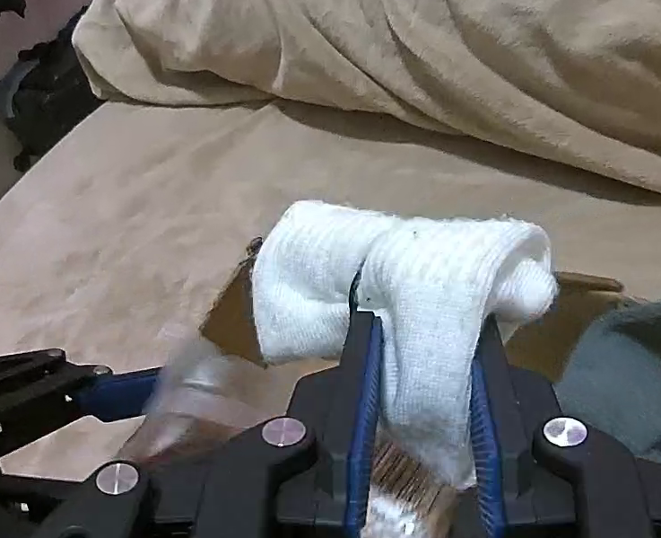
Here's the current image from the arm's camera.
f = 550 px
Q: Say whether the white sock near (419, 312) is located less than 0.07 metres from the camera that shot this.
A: no
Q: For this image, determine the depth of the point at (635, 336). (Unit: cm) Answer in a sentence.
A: The point at (635, 336) lies at roughly 18.4 centimetres from the camera.
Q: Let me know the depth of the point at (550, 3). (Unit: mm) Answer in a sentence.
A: The point at (550, 3) has a depth from the camera of 280 millimetres.
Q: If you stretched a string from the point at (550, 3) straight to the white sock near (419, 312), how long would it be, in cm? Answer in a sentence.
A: The 3D distance between the point at (550, 3) and the white sock near (419, 312) comes to 25.5 centimetres.
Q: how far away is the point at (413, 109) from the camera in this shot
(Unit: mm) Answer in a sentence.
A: The distance between the lens and the point at (413, 109) is 388 millimetres.
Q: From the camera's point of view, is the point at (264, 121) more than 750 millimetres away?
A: no
